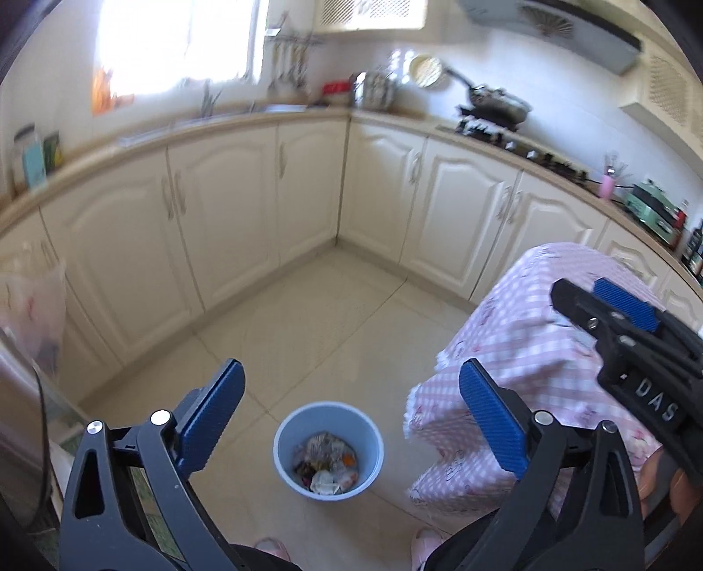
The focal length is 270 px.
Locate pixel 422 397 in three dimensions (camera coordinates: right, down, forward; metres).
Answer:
(0.144, 0.226, 0.505)

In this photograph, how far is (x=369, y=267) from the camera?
4.868 ft

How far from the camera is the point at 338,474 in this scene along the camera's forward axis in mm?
647

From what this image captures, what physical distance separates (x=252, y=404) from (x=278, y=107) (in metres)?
1.353

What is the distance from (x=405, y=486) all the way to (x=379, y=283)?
0.962 m

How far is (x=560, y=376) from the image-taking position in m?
0.229

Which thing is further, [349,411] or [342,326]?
[342,326]

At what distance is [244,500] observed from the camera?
57.5cm

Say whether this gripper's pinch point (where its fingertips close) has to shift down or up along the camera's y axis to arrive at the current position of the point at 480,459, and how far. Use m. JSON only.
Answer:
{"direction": "down", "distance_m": 0.255}

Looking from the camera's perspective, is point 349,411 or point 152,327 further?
point 152,327

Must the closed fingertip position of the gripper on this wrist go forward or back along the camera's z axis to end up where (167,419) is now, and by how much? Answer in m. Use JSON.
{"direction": "back", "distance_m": 0.063}

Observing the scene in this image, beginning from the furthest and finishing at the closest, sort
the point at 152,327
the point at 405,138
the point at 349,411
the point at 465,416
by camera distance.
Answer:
the point at 405,138, the point at 152,327, the point at 349,411, the point at 465,416

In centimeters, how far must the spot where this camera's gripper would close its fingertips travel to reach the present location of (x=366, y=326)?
105.0

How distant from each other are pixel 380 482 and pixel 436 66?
2001mm

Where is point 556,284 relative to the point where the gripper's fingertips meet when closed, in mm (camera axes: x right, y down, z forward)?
(261, -37, 145)

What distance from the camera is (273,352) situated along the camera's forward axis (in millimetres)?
1012

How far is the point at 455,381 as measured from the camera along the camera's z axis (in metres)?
0.402

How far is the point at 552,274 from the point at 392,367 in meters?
0.781

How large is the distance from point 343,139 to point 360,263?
67.6 centimetres

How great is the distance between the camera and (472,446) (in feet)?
1.320

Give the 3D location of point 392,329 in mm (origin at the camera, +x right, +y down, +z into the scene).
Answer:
(177, 190, 1166)

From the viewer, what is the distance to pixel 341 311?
1216 millimetres

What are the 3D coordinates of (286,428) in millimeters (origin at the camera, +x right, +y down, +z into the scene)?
(-152, 336, 567)

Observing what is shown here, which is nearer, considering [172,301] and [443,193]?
[172,301]

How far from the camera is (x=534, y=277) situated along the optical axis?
33.5cm

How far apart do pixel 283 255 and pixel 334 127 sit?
0.653 meters

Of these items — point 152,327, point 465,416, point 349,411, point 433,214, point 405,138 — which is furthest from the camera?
point 433,214
